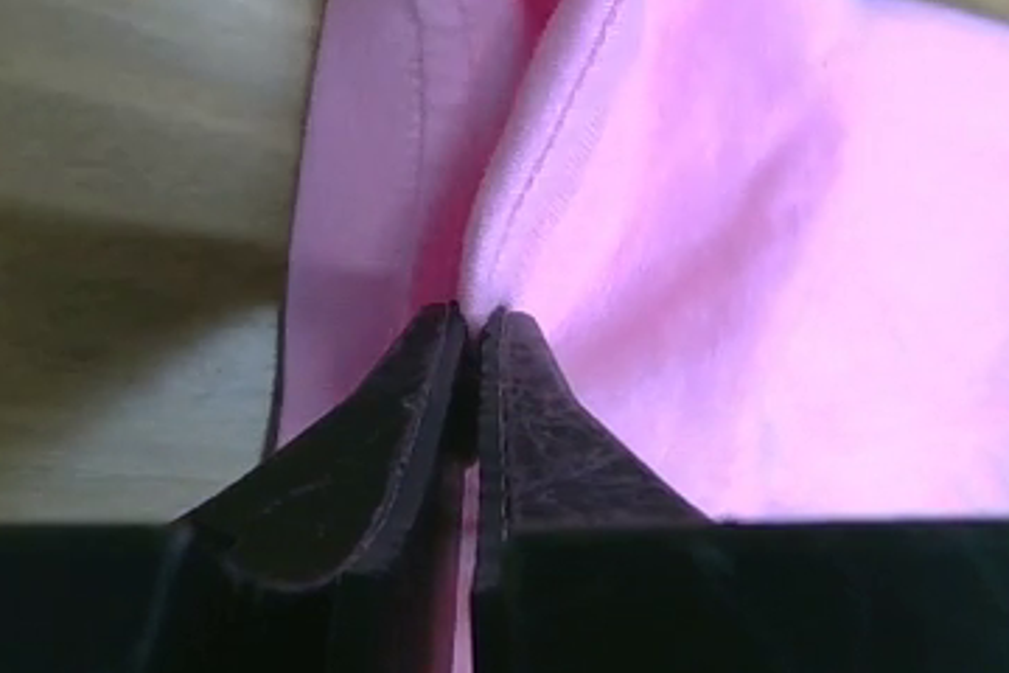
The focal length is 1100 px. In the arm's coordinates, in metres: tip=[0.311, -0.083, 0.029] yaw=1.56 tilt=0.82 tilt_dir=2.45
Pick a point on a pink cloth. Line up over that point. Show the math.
Pink cloth: pixel (864, 250)
Where the gripper would land: (409, 287)
Offset right in the picture ≈ 0.105 m
Offset up in the picture ≈ -0.015 m (measured parallel to the ground, though from here the point appears above the landing spot)
Picture right, in the arm's axes = (cos(yaw), sin(yaw)) = (cos(1.56), sin(1.56)) = (0.011, 1.000)
Picture up, in the arm's axes = (-sin(yaw), cos(yaw)) = (-1.000, 0.011)
Move = offset right · picture right + offset up · picture up = 0.105 · (0.011, 1.000) + (-0.015) · (-1.000, 0.011) = (0.016, 0.105) m
New position = tip + move = (0.311, -0.083) + (0.016, 0.105) = (0.327, 0.022) m
Length of the move = √(0.016² + 0.105²) = 0.106 m
Already lined up (within 0.02 m)? 0.106 ≥ 0.02, so no
